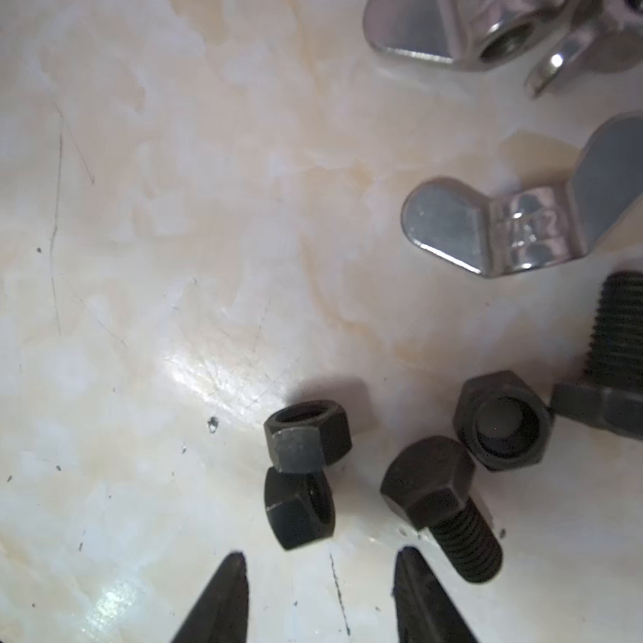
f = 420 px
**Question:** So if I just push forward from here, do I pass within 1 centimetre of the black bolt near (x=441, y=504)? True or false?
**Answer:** False

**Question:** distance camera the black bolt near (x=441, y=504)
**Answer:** Around 9.8 centimetres

